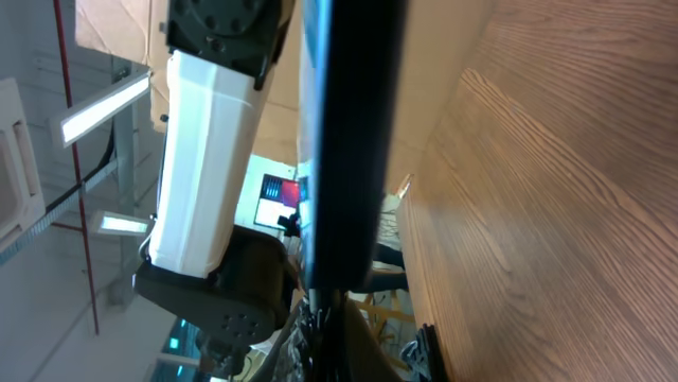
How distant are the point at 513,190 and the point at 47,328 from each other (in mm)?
5889

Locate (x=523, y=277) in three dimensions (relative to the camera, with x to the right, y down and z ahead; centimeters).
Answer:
(23.2, 10.8, 42.2)

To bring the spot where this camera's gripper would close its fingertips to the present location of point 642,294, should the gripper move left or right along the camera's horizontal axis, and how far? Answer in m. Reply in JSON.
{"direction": "right", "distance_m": 0.252}

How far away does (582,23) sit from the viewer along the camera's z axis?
16.83 inches

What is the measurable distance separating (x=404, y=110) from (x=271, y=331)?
2.142 feet

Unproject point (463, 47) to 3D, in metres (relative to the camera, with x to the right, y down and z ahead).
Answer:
(0.276, -0.309, 0.740)

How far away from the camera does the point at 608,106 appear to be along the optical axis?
35.7 centimetres

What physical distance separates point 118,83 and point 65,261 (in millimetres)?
2681

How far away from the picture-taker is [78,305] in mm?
4914

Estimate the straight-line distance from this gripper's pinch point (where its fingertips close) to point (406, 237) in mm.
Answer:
772

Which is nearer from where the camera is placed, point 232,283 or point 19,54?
point 232,283

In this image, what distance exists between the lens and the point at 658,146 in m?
0.297

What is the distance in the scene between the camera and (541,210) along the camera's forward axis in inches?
16.50

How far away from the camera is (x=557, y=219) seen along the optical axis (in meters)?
0.391

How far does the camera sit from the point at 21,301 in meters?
3.963

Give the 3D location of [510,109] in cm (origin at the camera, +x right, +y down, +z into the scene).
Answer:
(27.6, -12.7, 54.2)

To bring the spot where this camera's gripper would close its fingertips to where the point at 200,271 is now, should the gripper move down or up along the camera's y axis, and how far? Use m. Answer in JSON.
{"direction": "down", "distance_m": 0.032}

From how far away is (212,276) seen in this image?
28.8 cm

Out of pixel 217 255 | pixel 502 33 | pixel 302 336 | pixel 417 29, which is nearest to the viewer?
pixel 302 336

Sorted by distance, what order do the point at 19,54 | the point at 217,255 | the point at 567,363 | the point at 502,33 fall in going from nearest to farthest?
1. the point at 217,255
2. the point at 567,363
3. the point at 502,33
4. the point at 19,54

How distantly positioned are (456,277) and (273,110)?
58.6cm

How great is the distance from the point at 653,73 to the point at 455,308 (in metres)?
0.394

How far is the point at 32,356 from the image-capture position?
13.930ft

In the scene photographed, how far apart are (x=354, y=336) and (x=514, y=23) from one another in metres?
0.687

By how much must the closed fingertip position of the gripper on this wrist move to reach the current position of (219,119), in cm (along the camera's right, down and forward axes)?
(-7.1, -7.8, 11.6)

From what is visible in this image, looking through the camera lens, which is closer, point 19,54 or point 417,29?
point 417,29

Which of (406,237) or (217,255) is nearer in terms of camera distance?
(217,255)
